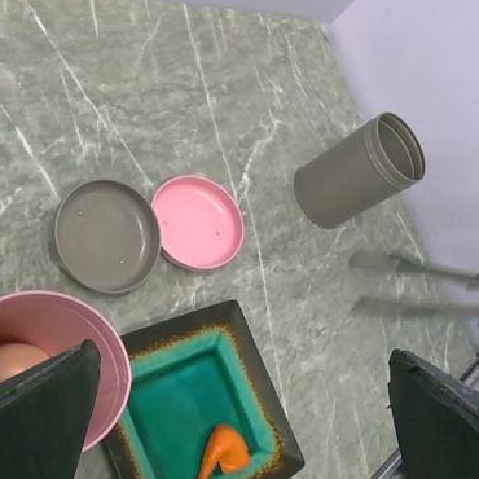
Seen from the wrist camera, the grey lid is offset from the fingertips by 0.156 m left.
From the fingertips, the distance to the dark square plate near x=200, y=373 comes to 0.397 m.
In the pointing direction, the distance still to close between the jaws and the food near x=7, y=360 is 0.117 m.
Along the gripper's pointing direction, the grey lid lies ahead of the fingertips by 0.294 m.
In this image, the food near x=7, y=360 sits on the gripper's left.
